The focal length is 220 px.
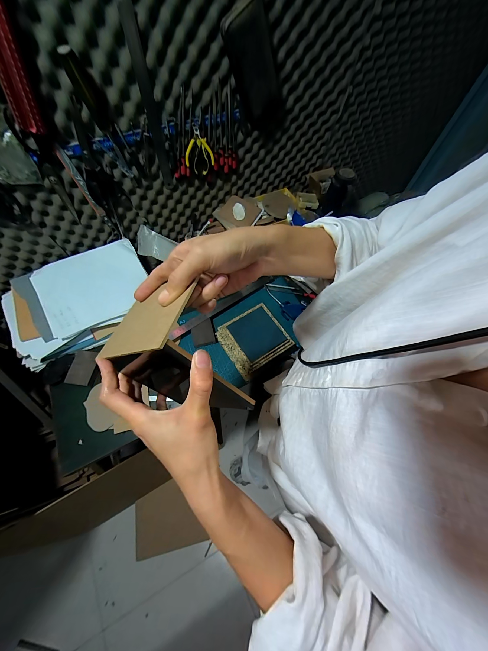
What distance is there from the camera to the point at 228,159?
688mm

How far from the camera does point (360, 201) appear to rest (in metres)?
1.240

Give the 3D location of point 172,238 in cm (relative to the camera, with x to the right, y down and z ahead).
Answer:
(-27.6, -33.2, 83.7)

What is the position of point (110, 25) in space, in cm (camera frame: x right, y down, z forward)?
(-23.3, -52.6, 38.2)

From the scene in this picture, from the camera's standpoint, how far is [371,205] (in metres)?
1.226

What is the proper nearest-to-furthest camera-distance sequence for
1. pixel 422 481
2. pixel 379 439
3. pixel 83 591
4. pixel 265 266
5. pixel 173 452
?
pixel 422 481, pixel 379 439, pixel 173 452, pixel 265 266, pixel 83 591

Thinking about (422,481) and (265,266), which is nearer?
(422,481)

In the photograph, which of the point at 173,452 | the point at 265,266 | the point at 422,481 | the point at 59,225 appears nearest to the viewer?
the point at 422,481

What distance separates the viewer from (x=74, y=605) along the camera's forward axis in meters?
0.999

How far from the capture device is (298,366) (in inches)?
14.24

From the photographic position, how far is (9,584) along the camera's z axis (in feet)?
3.181

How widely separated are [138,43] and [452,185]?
1.978 ft

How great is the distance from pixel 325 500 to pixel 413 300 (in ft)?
0.651

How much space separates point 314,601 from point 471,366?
22.6 centimetres

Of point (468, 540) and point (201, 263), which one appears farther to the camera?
point (201, 263)

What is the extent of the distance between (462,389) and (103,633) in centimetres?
172.7

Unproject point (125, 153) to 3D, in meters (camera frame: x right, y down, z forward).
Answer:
(-0.296, -0.428, 0.544)

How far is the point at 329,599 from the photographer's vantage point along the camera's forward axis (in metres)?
0.193

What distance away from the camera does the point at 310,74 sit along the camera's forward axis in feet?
2.173

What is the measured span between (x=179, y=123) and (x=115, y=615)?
1.906 meters

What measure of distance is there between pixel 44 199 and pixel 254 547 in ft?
2.652

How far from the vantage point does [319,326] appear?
0.388 metres
